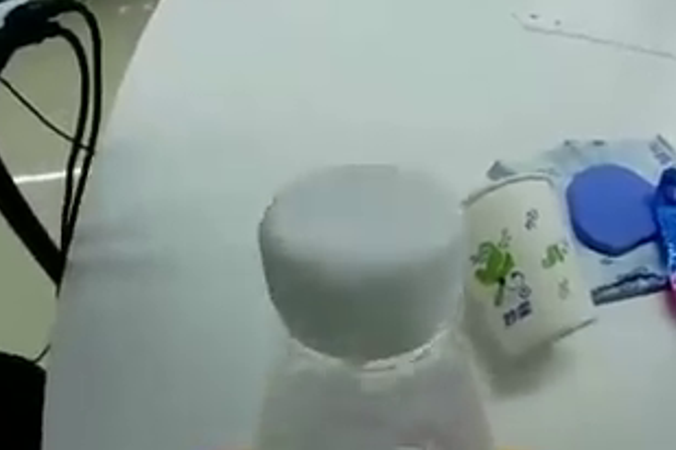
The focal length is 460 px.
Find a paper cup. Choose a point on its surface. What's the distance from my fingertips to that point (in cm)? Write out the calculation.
Where the fingertips would meet: at (367, 432), depth ≈ 12.4 cm
Paper cup: at (528, 295), depth ≈ 21.2 cm
Ahead = object depth − fingertip depth = 21.2 − 12.4 = 8.8 cm
Right of the fingertips ≈ 7.5 cm
Down from the fingertips ≈ -3.1 cm
Total distance = √(ahead² + right² + down²) = √(8.8² + 7.5² + (-3.1)²) = 12.0 cm
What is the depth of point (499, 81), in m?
0.416
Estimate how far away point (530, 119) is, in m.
0.385
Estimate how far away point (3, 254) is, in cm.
109.4
